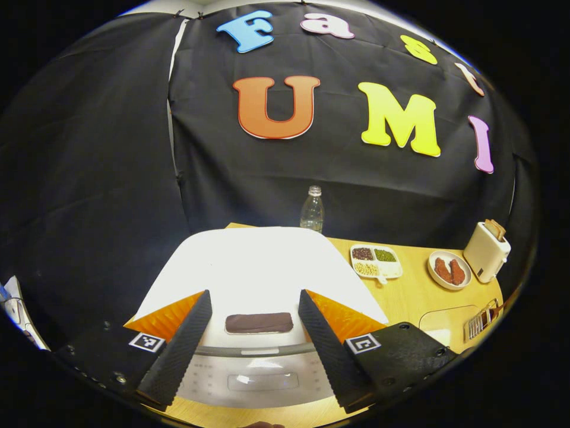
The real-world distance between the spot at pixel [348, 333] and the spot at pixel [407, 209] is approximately seven hundred two millimetres.
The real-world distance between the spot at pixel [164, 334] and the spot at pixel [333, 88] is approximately seven hundred sixty-five millimetres.
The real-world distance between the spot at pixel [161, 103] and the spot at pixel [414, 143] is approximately nine hundred seventy-three millimetres.
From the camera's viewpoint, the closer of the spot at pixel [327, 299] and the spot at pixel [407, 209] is the spot at pixel [327, 299].
